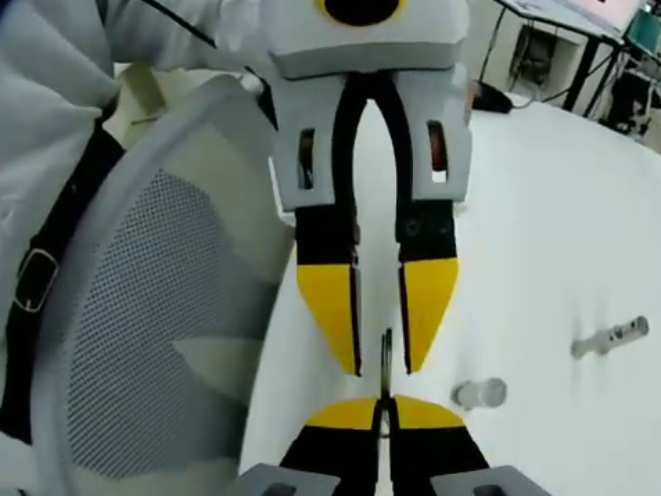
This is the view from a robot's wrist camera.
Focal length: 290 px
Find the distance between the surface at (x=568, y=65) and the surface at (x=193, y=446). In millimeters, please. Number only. 2328
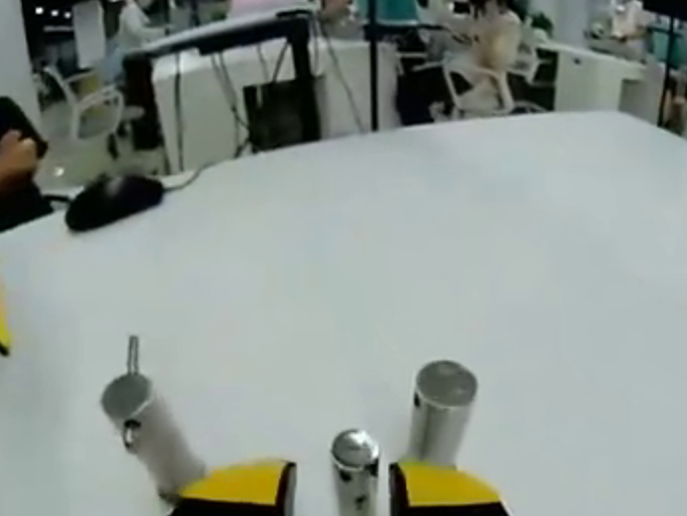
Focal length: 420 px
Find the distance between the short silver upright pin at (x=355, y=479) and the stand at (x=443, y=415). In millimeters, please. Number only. 33
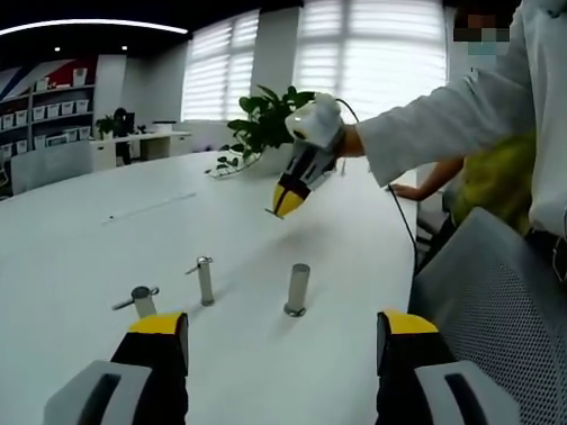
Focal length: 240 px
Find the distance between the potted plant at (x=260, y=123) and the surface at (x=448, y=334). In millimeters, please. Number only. 867
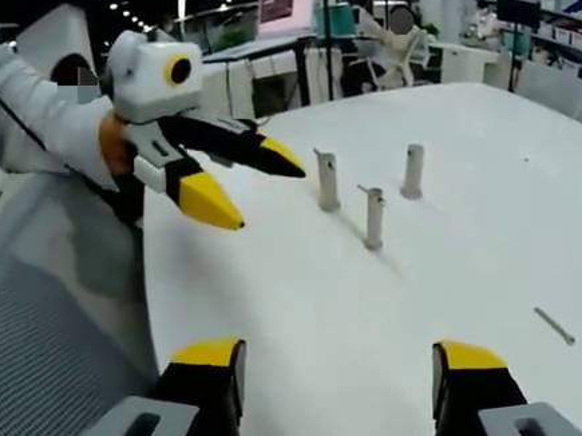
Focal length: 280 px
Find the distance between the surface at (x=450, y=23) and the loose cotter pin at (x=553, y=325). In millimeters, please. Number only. 5877
